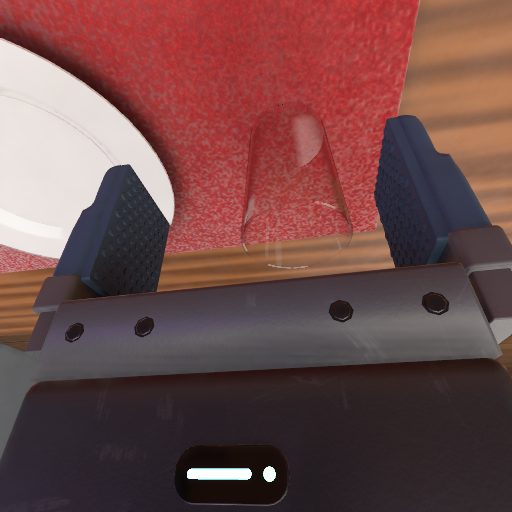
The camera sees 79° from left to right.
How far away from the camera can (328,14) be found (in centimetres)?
19.2

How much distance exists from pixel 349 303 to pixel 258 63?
0.210m

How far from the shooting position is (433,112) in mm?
253

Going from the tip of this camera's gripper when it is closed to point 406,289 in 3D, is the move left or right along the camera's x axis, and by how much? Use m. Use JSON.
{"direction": "right", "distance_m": 0.029}

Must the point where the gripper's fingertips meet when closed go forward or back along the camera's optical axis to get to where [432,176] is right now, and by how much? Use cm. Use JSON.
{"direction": "back", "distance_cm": 4.3}

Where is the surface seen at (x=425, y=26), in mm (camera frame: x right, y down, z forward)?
(112, -151, 204)

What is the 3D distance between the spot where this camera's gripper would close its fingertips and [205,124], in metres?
0.154

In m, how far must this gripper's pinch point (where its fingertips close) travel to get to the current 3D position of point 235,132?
0.152

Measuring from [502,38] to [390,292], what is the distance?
254 mm

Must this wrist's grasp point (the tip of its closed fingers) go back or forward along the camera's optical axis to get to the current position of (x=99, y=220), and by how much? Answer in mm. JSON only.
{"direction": "back", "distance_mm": 24}

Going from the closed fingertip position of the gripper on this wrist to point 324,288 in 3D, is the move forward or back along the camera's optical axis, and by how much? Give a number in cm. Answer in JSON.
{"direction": "back", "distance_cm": 6.2}

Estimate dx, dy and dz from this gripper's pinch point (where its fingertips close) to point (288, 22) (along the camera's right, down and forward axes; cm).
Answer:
(1.9, -11.6, 6.8)

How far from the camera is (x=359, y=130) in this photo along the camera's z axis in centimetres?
25.8

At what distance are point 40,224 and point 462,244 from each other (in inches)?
15.95

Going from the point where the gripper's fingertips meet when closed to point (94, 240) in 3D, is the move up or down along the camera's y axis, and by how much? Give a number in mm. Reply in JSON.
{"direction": "down", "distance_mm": 26}

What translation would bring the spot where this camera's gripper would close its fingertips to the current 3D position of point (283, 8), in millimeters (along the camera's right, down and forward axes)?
(16, -120, 62)

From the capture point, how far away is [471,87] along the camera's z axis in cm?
23.6

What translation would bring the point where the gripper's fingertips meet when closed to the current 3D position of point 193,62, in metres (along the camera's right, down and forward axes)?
(-0.045, -0.103, 0.087)

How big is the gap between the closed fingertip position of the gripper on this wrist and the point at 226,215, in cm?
22.2

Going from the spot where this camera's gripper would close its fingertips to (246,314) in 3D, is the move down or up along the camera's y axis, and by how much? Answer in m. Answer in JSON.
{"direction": "down", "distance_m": 0.044}
